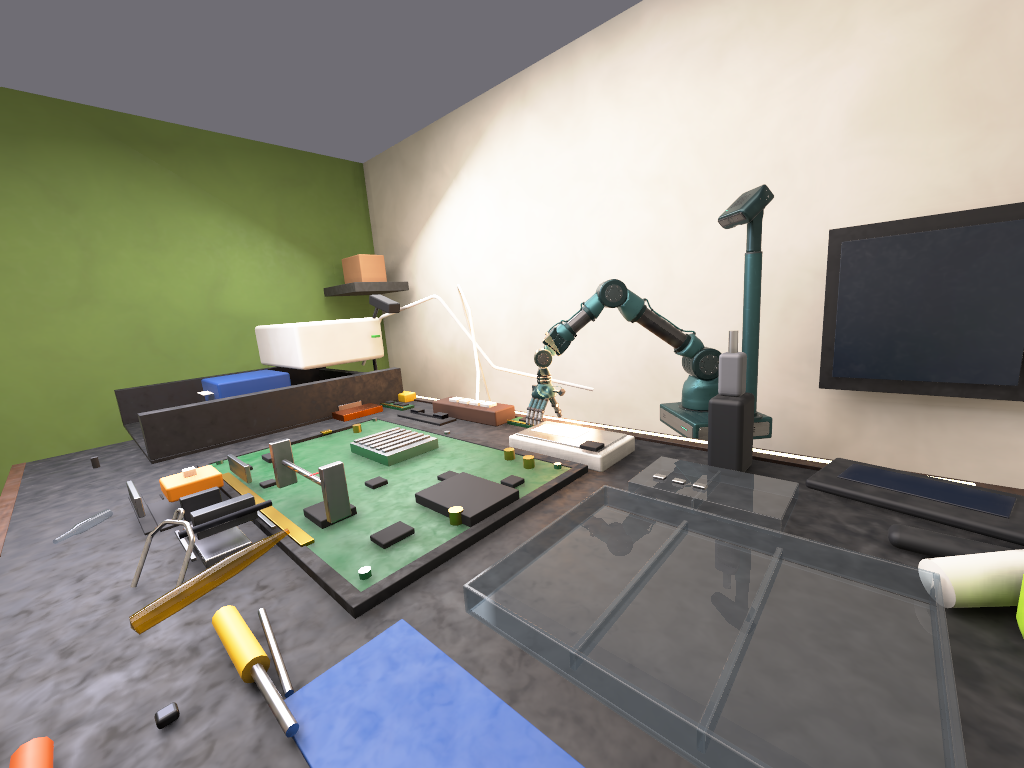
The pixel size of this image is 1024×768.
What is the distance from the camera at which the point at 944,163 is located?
54.38 inches

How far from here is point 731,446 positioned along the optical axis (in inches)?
44.03

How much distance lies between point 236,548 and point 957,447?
2294 mm

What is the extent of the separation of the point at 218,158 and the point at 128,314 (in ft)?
4.051

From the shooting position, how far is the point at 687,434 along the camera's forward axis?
1517 mm

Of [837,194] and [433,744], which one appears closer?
[433,744]

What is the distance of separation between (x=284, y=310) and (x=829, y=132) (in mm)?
3488

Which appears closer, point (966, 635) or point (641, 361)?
point (966, 635)

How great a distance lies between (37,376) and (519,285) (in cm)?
284.7

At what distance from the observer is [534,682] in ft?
1.863

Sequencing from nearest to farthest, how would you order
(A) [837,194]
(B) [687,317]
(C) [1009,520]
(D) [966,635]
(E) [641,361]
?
(D) [966,635]
(C) [1009,520]
(A) [837,194]
(B) [687,317]
(E) [641,361]

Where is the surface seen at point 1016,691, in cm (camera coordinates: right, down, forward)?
(62.1, 37.9, 50.7)

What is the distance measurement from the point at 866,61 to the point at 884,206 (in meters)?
0.508

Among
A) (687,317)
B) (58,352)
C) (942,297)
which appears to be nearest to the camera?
(942,297)

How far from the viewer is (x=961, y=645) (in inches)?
22.65

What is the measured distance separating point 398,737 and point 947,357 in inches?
74.20

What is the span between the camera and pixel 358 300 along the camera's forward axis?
3724mm

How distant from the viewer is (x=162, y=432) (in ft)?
5.420

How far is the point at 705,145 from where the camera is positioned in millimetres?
1843

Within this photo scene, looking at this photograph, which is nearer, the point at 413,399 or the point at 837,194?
the point at 837,194

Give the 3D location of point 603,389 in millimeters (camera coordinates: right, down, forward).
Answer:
(541, 32, 2434)

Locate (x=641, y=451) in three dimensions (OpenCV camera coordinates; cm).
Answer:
(43.4, 22.6, 138.2)

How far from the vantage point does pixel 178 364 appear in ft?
9.231
